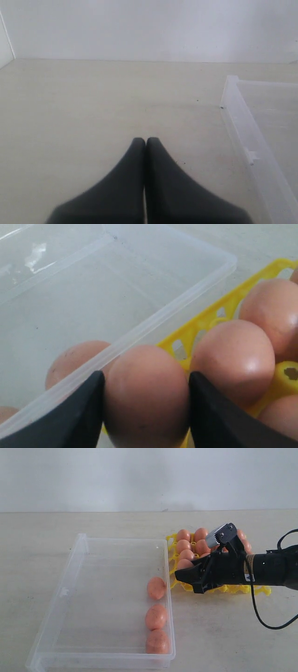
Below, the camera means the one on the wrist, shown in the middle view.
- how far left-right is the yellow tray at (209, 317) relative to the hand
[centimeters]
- Just about 5.1 centimeters right.
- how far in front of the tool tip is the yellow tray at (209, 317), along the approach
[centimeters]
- Estimated 6.5 centimeters.
